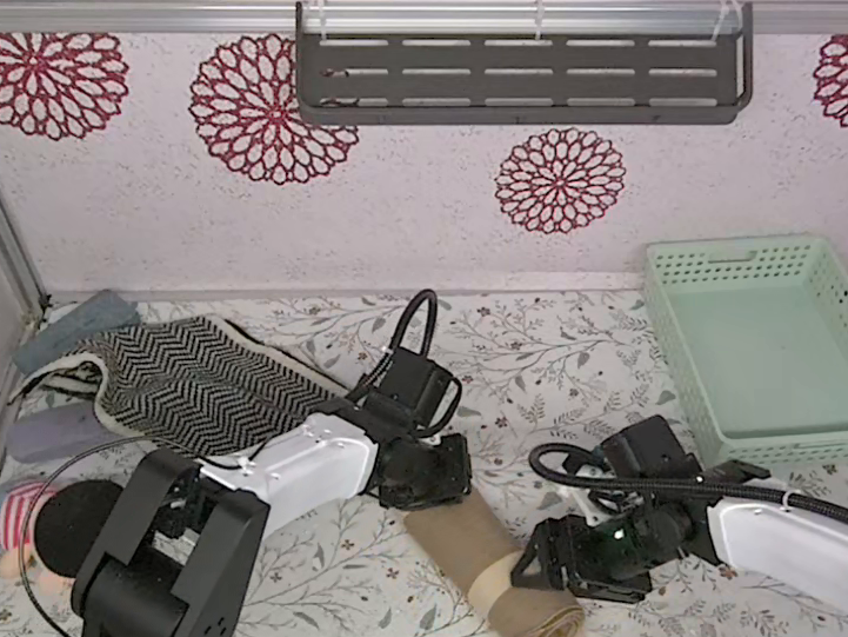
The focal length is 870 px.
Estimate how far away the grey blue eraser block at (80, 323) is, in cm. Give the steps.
Edge pixels: (29, 346), (132, 300)
Physical size ≈ 14.6 cm
Apparent size = √((132 − 29)² + (346 − 300)²) = 113 px
Depth = focal length × physical size ÷ apparent size = 870 × 14.6 ÷ 113 = 112.4 cm
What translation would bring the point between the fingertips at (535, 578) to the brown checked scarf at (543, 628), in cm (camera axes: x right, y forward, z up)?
-0.1, -6.0, -3.4
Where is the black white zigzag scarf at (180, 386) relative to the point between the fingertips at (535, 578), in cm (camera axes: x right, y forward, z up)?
-40.9, 15.4, 19.8
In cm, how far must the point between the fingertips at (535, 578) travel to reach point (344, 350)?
42.7
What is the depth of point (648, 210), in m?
1.184
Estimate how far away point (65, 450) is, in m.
1.059
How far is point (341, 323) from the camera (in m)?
1.211
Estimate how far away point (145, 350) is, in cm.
112.9
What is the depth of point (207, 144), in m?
1.090
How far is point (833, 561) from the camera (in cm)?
56.3
